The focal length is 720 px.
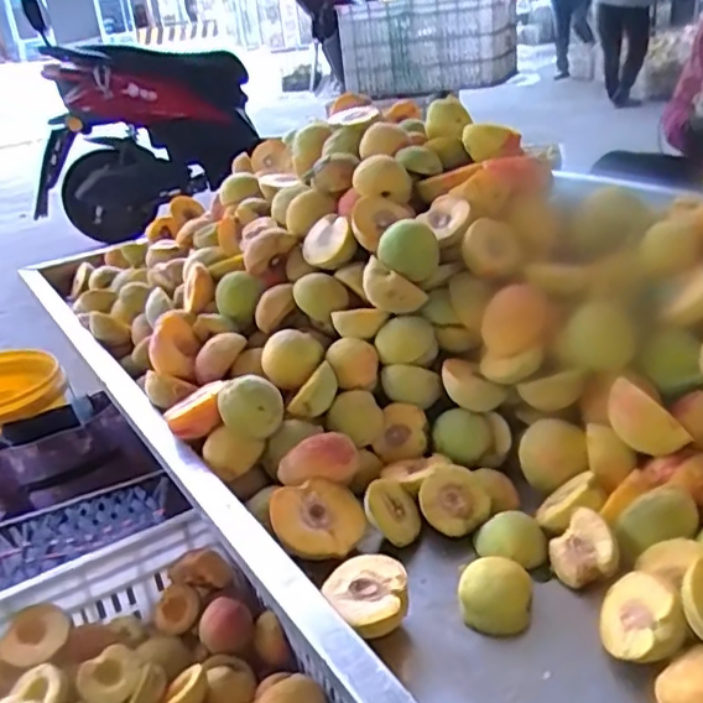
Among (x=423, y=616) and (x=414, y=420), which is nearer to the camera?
(x=423, y=616)

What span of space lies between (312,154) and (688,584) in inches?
26.89

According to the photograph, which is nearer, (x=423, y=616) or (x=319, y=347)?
(x=423, y=616)

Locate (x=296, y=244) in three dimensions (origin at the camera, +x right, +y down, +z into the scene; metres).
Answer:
(-0.063, -0.123, 0.826)

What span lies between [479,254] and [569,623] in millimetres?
358

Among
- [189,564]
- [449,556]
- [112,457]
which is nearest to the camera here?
[449,556]

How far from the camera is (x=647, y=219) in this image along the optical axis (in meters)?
0.750

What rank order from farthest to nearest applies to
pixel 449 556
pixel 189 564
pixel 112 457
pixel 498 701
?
pixel 112 457 > pixel 189 564 > pixel 449 556 > pixel 498 701

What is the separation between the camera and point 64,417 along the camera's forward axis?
1.141 metres

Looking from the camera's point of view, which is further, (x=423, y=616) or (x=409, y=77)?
(x=409, y=77)

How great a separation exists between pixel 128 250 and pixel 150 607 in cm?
56.9

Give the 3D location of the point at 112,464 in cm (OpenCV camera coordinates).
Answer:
(-35.8, 16.9, 107.9)

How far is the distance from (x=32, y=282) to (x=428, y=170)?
0.707 m

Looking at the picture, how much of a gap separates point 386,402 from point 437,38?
1.790m

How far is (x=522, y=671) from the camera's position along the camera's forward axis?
483mm

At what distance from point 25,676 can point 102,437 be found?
0.445 meters

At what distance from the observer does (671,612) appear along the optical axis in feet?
1.474

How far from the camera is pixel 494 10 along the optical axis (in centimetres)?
207.2

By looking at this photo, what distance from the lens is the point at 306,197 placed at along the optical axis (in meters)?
0.854

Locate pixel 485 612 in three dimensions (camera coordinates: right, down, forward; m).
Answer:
(0.095, 0.184, 0.510)

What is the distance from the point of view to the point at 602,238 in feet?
2.525

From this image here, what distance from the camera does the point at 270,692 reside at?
0.696 meters

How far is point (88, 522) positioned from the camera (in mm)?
971
